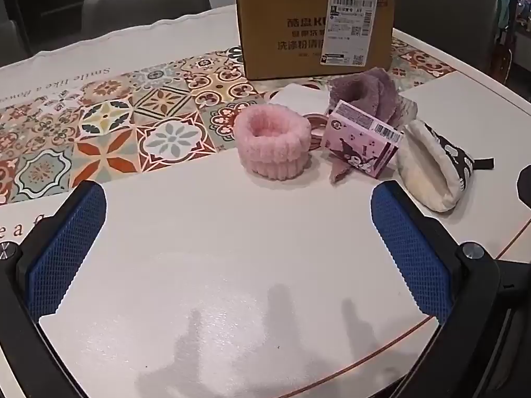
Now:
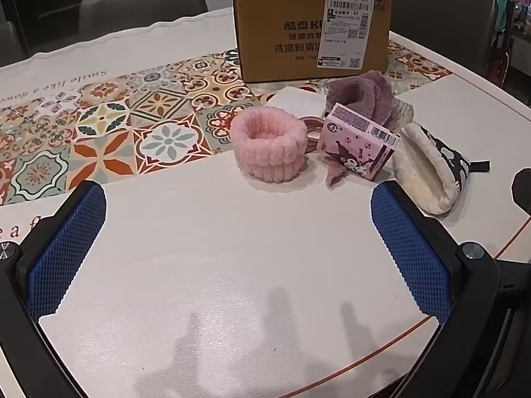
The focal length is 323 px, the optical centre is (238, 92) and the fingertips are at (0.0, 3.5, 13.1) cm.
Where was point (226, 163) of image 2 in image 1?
[230, 161]
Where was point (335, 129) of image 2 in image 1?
[339, 126]
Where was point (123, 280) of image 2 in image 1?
[126, 278]
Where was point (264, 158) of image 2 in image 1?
[268, 156]
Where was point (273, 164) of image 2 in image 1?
[277, 161]
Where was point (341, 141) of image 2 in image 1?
[345, 138]
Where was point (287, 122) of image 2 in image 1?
[291, 120]
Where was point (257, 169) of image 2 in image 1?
[261, 166]
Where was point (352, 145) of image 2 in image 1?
[356, 142]
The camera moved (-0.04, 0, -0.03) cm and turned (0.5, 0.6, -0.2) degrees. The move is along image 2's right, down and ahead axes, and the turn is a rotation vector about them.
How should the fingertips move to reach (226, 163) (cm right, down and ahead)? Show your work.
Same point in image 1: (230, 161)
Lens distortion: small
Without the rotation = (230, 161) rotated by (-0.5, -0.6, 0.2) degrees = (226, 164)
Shift in y = 164 - 163 = 1 px, too small to triangulate
Depth ≈ 34.4 cm
Right of the camera = (x - centre x) × depth / focal length = (226 - 238) × 34.4 / 323 = -1.3 cm
Down from the camera = (y - centre y) × depth / focal length = (163 - 92) × 34.4 / 323 = 7.6 cm
From the fingertips = (right, down, depth) - fingertips = (-1.3, 7.6, 34.4) - (0.0, 3.5, 13.1) = (-1.3, 4.1, 21.3) cm
Is that point where the fingertips would close? no
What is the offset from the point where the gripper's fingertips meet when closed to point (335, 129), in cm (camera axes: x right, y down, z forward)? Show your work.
Same point in image 1: (339, 126)
Lens distortion: small
Without the rotation = (339, 126) rotated by (-0.5, -0.6, 0.2) degrees = (335, 129)
Shift in x = 335 - 335 = 0 px, too small to triangulate
Depth ≈ 28.6 cm
Right of the camera ≈ 8.9 cm
Down from the camera ≈ 3.4 cm
From the fingertips = (right, down, depth) - fingertips = (8.9, 3.4, 28.6) - (0.0, 3.5, 13.1) = (8.9, -0.1, 15.5) cm
Is that point where the fingertips would close? no
